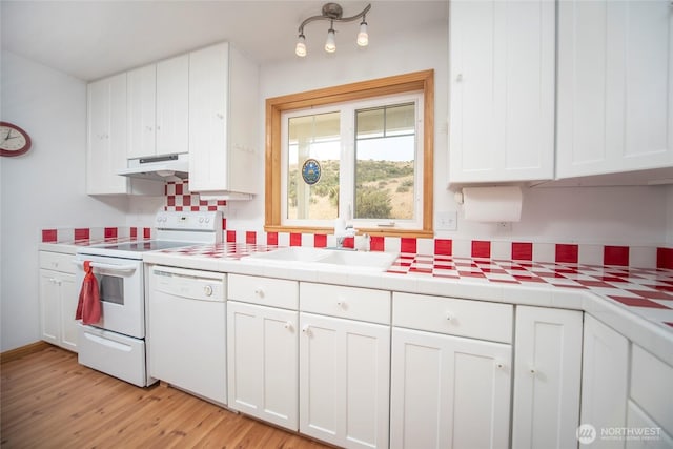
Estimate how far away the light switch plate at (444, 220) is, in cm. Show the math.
Edge pixels: (435, 220), (457, 220)
Actual size ≈ 14.3 cm
Size in the image = 457 − 435 = 22 px
Focal length ≈ 240 px
Distance = focal length × actual size / size in the image = 240 × 14.3 / 22 = 156.0 cm
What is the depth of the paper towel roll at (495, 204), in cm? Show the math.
Edge pixels: (461, 205), (522, 204)
Actual size ≈ 31.8 cm
Size in the image = √((522 − 461)² + (205 − 204)²) = 61 px
Distance = focal length × actual size / size in the image = 240 × 31.8 / 61 = 125.1 cm
